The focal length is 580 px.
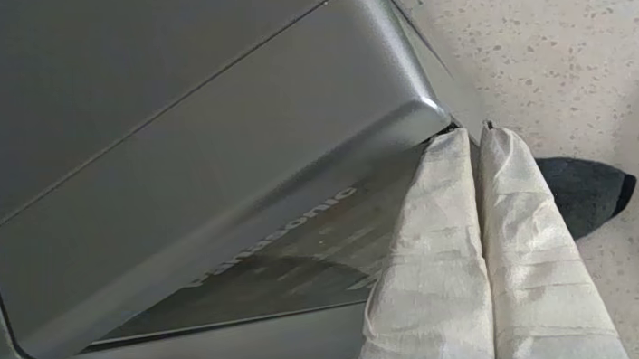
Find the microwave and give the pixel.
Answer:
(102, 75)

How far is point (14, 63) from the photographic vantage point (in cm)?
15.6

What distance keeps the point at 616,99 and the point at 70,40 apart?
12.35 inches

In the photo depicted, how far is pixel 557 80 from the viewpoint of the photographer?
36.2 centimetres

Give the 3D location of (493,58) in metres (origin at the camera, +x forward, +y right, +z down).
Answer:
(0.384, 0.119, -0.083)

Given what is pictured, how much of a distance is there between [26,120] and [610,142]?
31.5 cm

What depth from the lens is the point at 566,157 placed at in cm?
34.6

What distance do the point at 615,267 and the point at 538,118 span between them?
0.106 meters

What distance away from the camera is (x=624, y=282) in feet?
1.065

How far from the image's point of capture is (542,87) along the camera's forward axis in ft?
1.202

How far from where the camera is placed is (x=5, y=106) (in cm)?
15.4

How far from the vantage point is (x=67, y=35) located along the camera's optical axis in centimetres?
15.2

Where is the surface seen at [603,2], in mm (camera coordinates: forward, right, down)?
(358, 186, -117)

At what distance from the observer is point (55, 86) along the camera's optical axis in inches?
5.94
